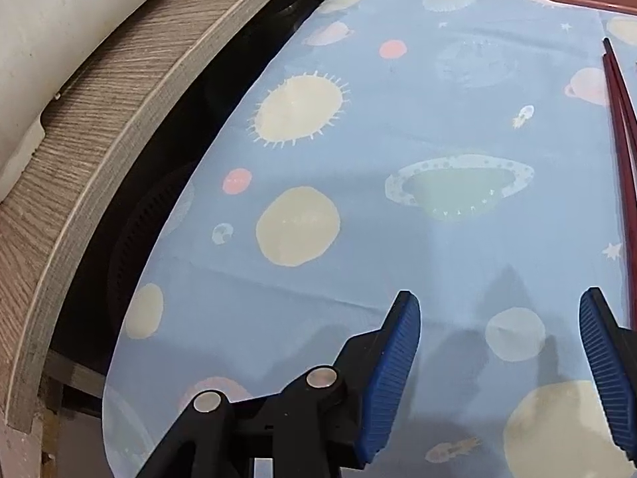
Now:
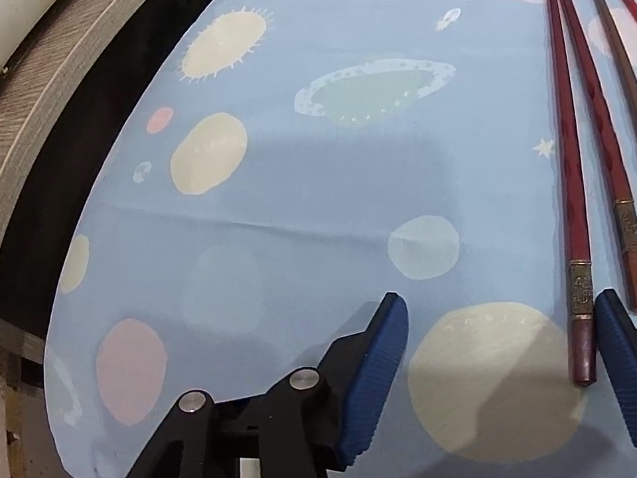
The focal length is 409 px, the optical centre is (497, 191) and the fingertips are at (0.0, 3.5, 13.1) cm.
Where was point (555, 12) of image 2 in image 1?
[618, 117]
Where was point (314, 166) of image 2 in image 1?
[410, 254]
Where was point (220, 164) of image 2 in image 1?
[312, 239]
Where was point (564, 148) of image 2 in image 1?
[630, 252]
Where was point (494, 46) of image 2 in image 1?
[566, 149]
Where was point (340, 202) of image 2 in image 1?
[438, 290]
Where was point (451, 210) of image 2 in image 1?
[534, 303]
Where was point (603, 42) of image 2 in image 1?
out of view
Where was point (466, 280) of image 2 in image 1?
[550, 363]
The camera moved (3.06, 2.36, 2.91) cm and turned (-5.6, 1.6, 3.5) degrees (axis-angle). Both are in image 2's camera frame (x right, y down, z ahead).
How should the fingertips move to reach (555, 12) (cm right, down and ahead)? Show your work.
Match in image 1: (618, 117)
Lens distortion: too large to triangulate
Depth ~ 19.9 cm
Right of the camera ~ 3.0 cm
Down from the camera ~ -9.4 cm
Offset = (right, down, depth) - fingertips = (3.0, -9.4, 19.9) - (0.0, 3.5, 13.1) = (3.0, -12.9, 6.8) cm
Is that point where the fingertips would close? no
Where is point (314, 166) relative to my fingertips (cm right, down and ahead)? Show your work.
Match in image 1: (410, 254)
Lens distortion: too large to triangulate
Depth ~ 15.3 cm
Right of the camera ~ -7.4 cm
Down from the camera ~ -1.0 cm
Offset = (right, down, depth) - fingertips = (-7.4, -1.0, 15.3) - (0.0, 3.5, 13.1) = (-7.4, -4.5, 2.2) cm
Is that point where the fingertips would close? no
